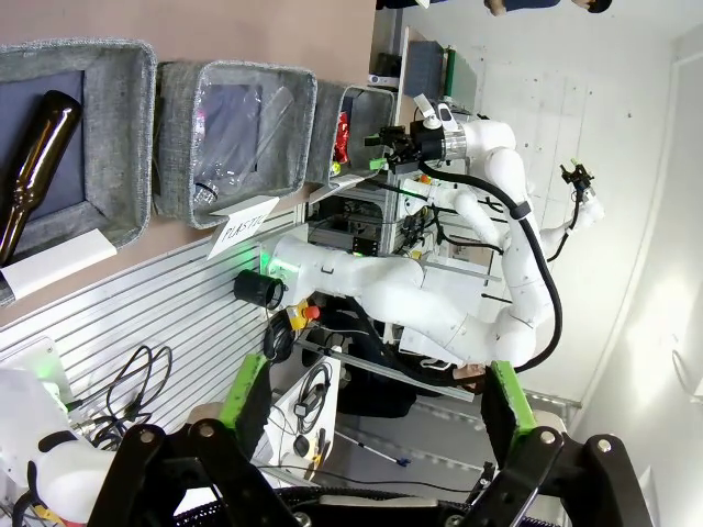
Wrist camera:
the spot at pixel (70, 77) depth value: 33cm
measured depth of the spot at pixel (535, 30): 285cm
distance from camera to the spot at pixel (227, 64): 44cm
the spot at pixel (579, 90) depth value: 289cm
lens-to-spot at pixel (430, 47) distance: 180cm
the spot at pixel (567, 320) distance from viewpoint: 359cm
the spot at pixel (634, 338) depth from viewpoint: 301cm
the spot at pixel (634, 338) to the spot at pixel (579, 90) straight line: 232cm
